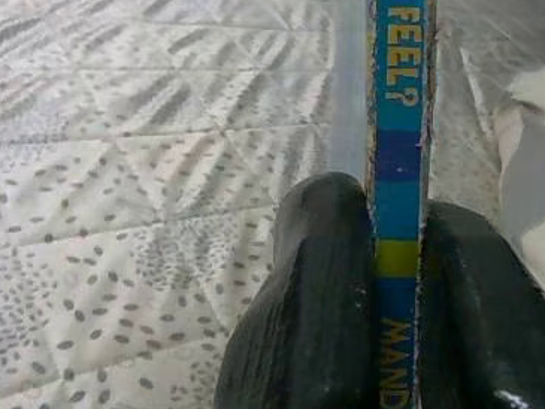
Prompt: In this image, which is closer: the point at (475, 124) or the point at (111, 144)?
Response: the point at (111, 144)

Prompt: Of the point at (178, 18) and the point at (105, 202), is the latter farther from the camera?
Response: no

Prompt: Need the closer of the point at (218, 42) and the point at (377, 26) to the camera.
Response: the point at (377, 26)

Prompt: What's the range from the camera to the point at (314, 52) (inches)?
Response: 28.5 inches

